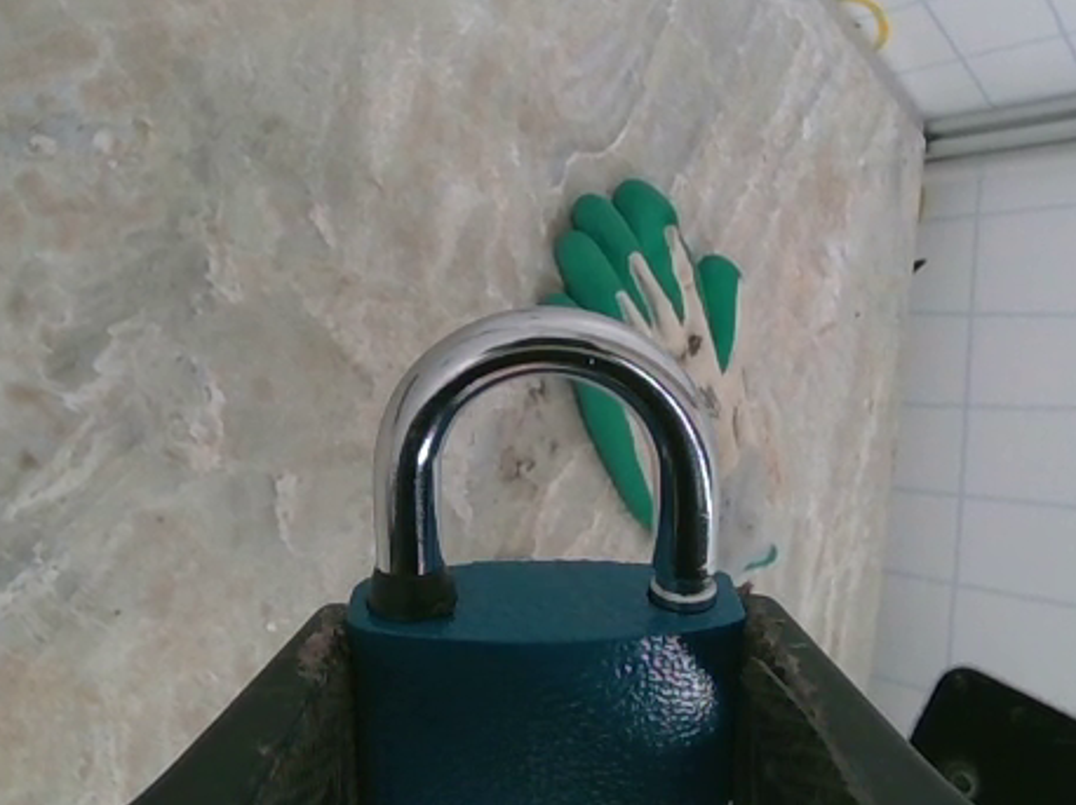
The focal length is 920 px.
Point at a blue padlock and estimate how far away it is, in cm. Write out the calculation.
Position in the image: (543, 700)
Endpoints: (353, 600), (738, 600)
Apparent size = 738 - 353 = 385 px
Actual size ≈ 3.8 cm
Distance = focal length × actual size / apparent size = 920 × 3.8 / 385 = 9.1 cm
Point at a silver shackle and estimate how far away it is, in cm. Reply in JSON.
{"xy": [539, 341], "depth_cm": 8.2}
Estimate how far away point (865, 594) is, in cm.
62.5
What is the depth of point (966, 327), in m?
0.740
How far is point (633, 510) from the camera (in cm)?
42.6
